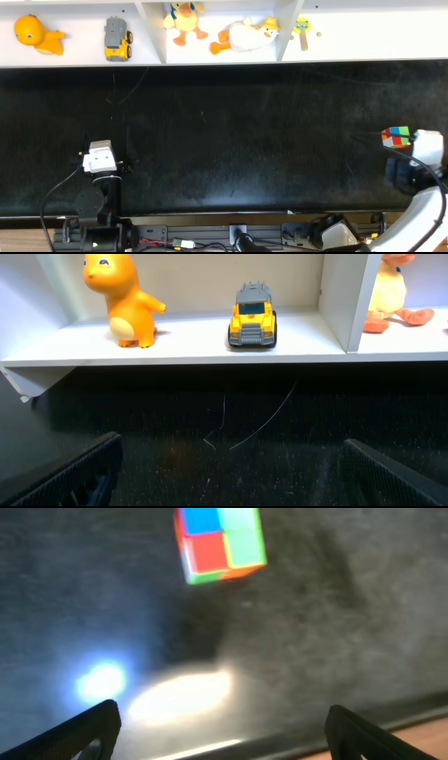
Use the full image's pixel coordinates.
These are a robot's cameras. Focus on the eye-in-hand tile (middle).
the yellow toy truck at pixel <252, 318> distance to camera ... 28.7 centimetres.
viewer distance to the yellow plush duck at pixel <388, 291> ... 31.0 centimetres.
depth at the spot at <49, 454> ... 31.6 centimetres.
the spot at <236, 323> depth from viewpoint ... 28.9 centimetres.
